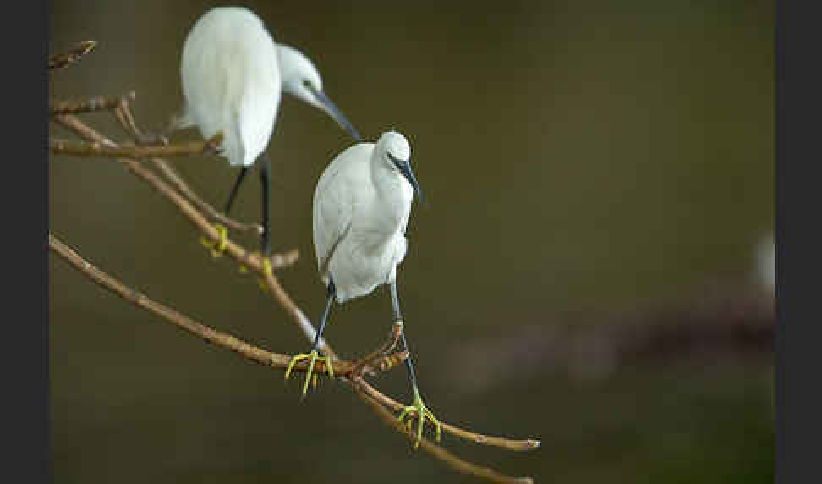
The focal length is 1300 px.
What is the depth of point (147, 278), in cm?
341.4
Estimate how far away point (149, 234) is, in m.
3.482
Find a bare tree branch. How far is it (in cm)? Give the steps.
Pixel: (191, 322)
Edge pixels: (49, 247), (391, 366)
Size in pixels = √((391 - 49)² + (366 - 247)²) = 362 px
True size ≈ 67.0 cm
Depth = focal length · true size / size in pixels = 1300 · 67.0 / 362 = 240.6 cm
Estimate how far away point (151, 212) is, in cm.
351.9
